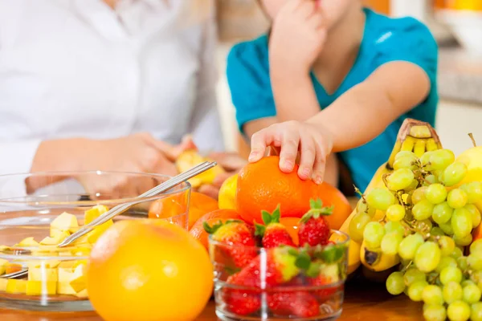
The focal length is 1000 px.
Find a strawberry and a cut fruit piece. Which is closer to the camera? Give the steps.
Strawberry: pixel (269, 269), depth ≈ 66.9 cm
Cut fruit piece: pixel (41, 287), depth ≈ 76.5 cm
Comparison: 66.9 < 76.5
Closer: strawberry
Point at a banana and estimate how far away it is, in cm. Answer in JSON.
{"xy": [404, 141], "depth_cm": 81.8}
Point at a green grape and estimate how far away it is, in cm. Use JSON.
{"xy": [427, 257], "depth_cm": 69.8}
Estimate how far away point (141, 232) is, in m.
0.701
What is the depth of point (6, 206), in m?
0.781
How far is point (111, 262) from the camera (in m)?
0.688
